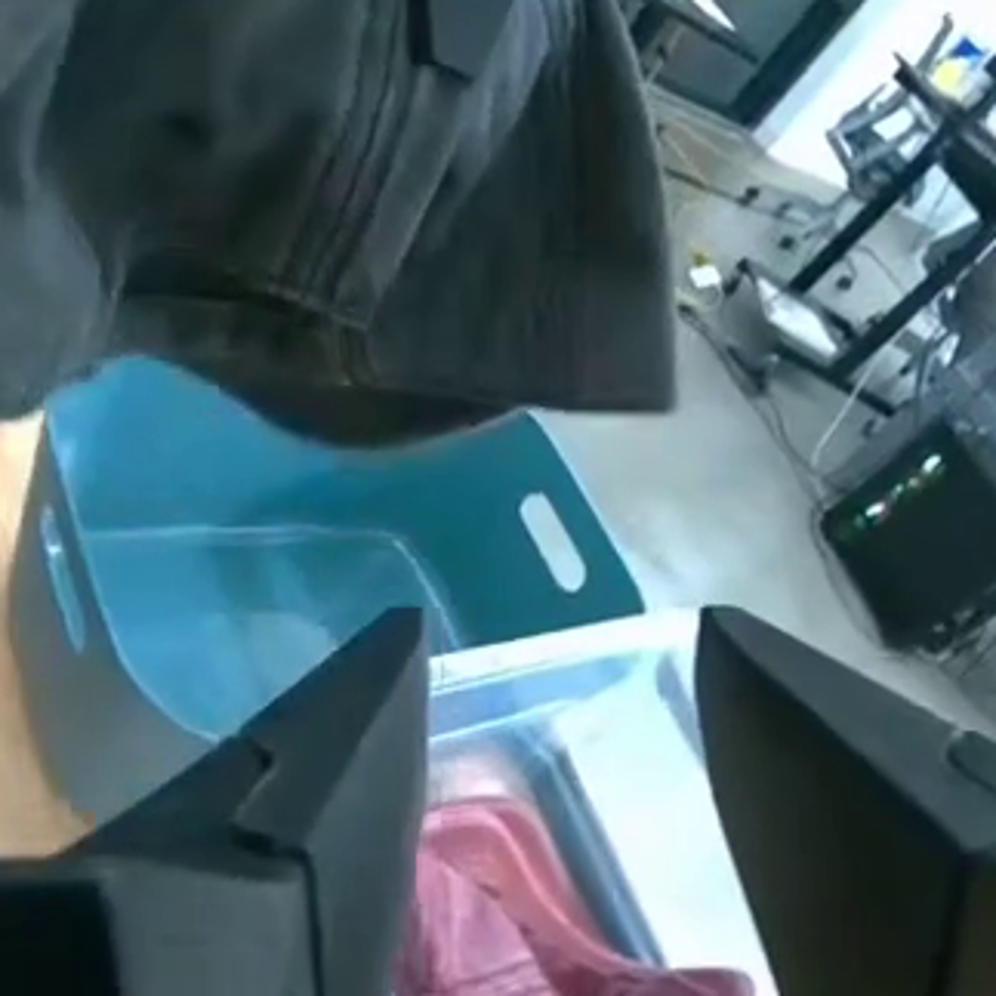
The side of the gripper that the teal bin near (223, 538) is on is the left.
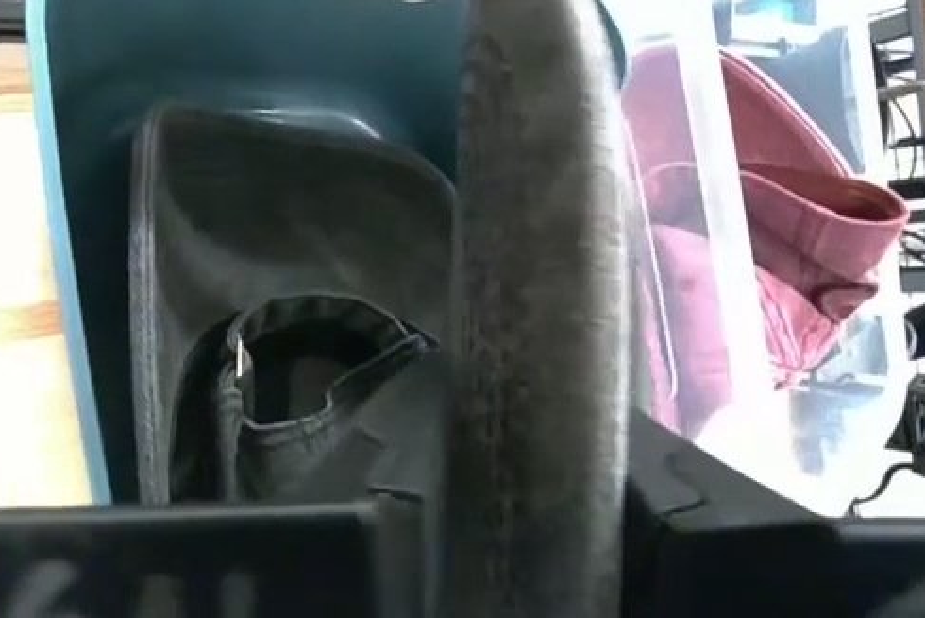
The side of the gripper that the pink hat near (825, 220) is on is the right.
